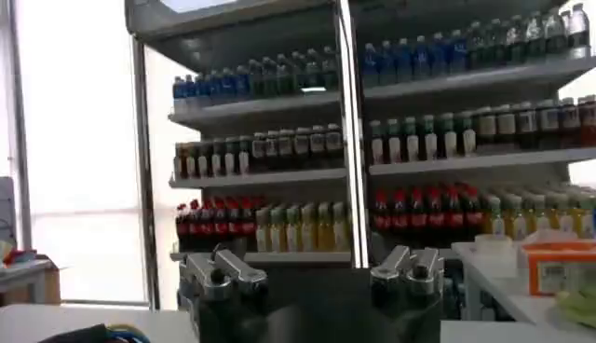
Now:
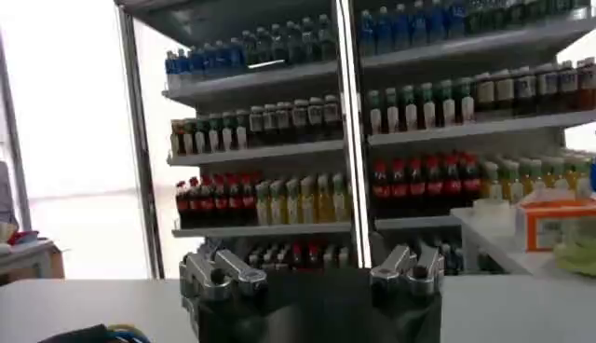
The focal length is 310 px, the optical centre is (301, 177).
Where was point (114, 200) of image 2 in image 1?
[115, 219]
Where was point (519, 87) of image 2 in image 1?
[520, 121]
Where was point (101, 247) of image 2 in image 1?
[98, 266]
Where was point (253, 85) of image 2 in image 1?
[257, 111]
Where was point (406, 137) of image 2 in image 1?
[407, 168]
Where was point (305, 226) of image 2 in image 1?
[305, 255]
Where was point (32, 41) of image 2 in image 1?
[48, 62]
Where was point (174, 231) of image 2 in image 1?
[172, 254]
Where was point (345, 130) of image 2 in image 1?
[347, 159]
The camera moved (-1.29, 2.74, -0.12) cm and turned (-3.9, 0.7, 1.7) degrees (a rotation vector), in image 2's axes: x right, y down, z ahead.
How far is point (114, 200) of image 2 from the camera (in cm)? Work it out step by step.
Same point in image 1: (115, 219)
Lens distortion: small
Corrected for the turn = (115, 219) rotated by (3.9, -0.7, -1.7) degrees = (112, 203)
Disparity in y = 203 - 200 = 3 px, too small to triangulate
Depth ≈ 240.2 cm
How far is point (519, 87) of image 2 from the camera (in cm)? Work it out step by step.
Same point in image 1: (520, 121)
Lens distortion: small
Corrected for the turn = (520, 121) rotated by (3.9, -0.7, -1.7) degrees = (516, 93)
Disparity in y = 93 - 87 = 6 px, too small to triangulate
Depth ≈ 119.6 cm
